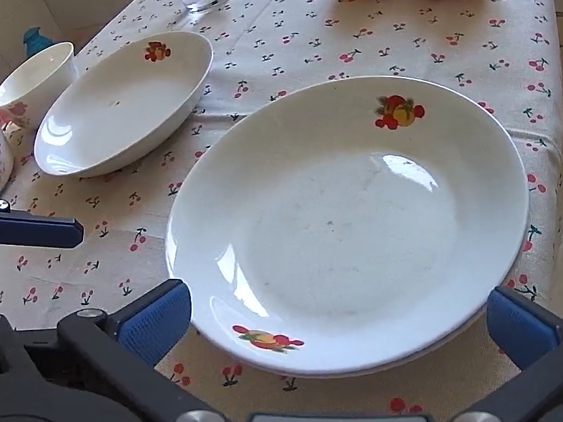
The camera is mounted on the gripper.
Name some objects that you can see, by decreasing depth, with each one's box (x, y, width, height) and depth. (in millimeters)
- white plate: [34, 31, 178, 146], 402 mm
- white plate: [166, 76, 362, 300], 233 mm

